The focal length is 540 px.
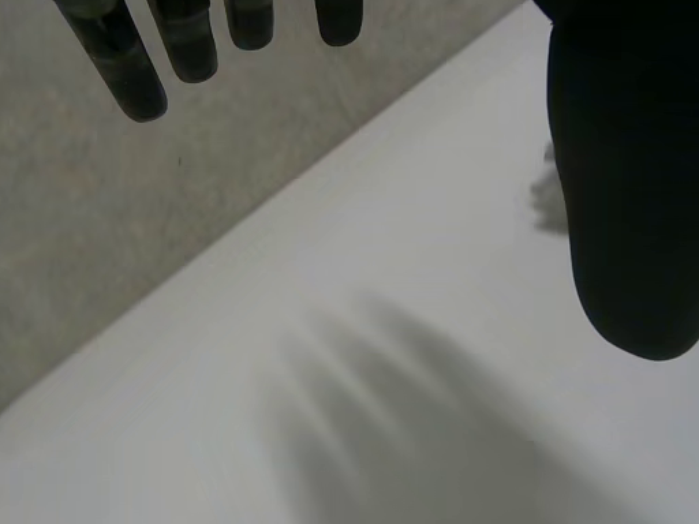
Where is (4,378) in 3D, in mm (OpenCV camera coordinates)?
(-379, 128, 595)

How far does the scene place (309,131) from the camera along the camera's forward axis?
66.6 centimetres

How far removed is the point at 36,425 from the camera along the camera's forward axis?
1.715 ft

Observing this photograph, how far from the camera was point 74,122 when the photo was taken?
0.565m

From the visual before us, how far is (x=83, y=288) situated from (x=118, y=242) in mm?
64

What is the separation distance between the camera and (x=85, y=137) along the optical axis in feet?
1.879

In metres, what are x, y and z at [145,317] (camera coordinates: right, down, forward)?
(-0.220, 0.060, 0.584)

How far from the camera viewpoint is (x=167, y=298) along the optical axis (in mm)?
592

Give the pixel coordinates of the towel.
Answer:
[550,190]

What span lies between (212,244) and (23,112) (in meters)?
0.236

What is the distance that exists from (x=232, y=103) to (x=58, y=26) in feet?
0.617

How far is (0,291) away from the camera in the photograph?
0.575m

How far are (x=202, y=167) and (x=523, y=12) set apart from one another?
47.3 cm

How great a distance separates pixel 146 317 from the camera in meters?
0.581

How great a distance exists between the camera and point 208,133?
24.44 inches
